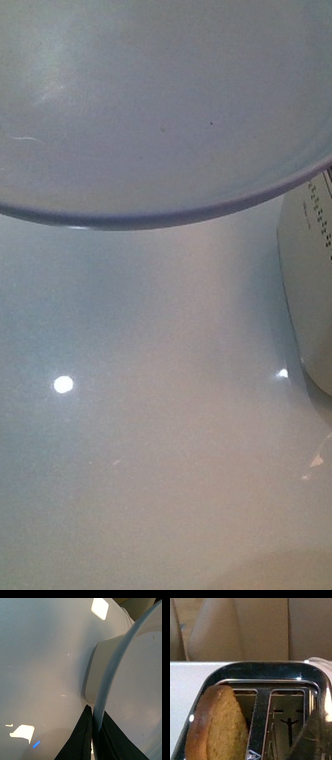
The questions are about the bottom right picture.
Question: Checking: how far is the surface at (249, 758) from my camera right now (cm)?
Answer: Around 29 cm

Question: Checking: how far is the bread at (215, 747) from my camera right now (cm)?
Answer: Around 28 cm

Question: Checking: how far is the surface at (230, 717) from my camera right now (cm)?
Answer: Around 32 cm

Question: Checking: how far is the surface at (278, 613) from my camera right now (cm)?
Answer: Around 85 cm

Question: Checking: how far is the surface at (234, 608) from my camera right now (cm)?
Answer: Around 82 cm

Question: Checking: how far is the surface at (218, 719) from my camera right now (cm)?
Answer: Around 29 cm

